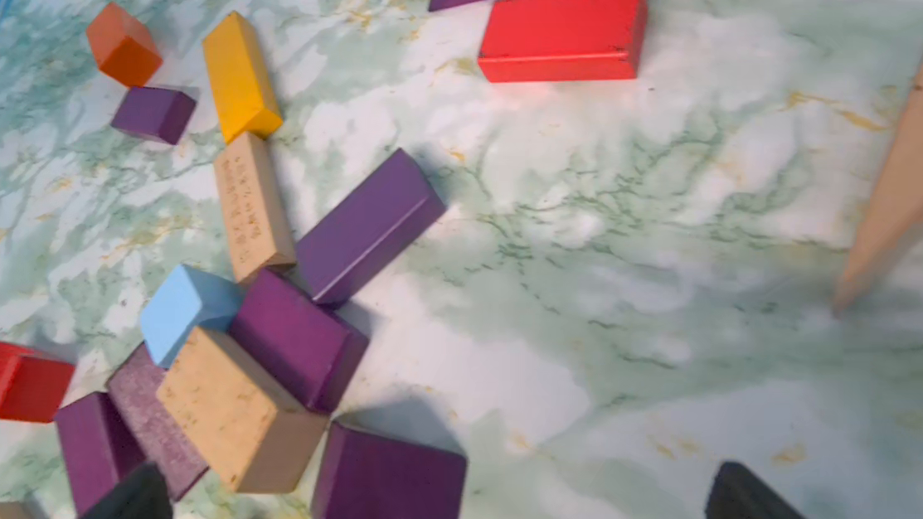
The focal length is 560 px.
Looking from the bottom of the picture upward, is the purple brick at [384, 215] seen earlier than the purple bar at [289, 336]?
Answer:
No.
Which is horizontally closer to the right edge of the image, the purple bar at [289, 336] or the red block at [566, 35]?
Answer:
The red block.
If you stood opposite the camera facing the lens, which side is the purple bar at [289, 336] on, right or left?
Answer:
Right.
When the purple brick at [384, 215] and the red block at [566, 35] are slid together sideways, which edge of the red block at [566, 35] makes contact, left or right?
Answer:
Left.
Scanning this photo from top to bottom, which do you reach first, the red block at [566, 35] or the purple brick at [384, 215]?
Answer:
The red block.
